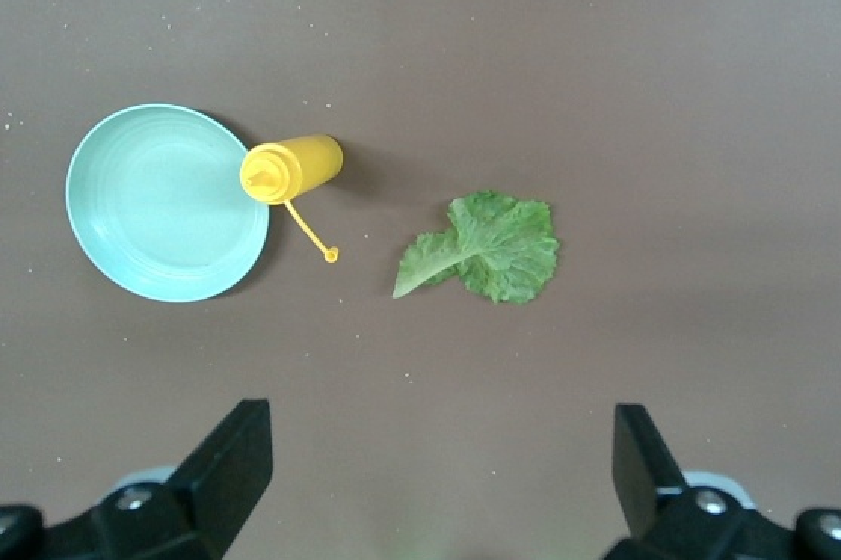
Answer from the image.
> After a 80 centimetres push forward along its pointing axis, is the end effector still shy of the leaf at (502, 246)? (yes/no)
No
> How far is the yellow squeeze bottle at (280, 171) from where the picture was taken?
Approx. 43.5 centimetres
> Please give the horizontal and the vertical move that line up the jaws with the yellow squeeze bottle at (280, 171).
Left 14.1 centimetres and up 5.3 centimetres
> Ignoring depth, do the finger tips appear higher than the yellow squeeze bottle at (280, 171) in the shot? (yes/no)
No
